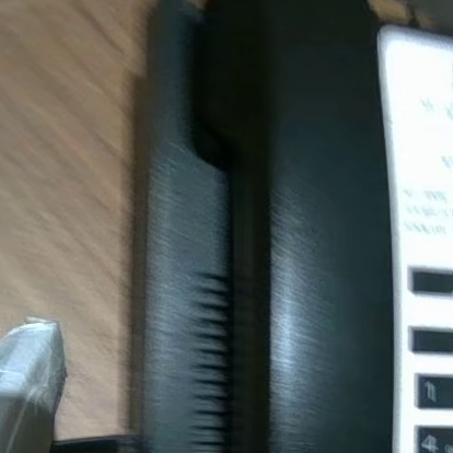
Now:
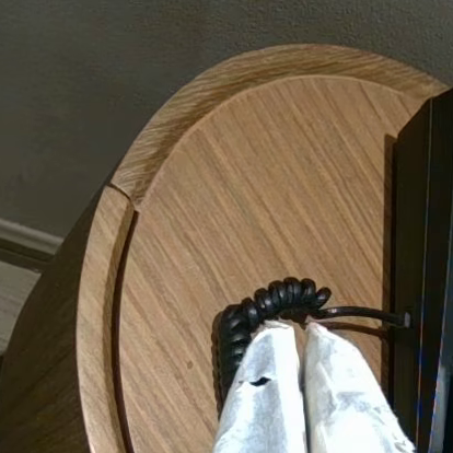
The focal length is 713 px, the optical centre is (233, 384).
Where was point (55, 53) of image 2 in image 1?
out of view
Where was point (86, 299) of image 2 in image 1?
out of view
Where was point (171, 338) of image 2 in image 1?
out of view
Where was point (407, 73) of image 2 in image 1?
out of view
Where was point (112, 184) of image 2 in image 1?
out of view
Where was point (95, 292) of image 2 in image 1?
out of view
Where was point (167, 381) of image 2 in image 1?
out of view
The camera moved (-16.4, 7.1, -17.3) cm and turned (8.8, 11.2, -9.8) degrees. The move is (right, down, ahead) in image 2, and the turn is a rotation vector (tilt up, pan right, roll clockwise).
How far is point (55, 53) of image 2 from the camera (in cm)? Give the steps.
In image 1: out of view, so can't triangulate
Estimated depth ~ 59.4 cm
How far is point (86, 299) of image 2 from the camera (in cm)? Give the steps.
In image 1: out of view, so can't triangulate
Estimated depth ~ 29.5 cm
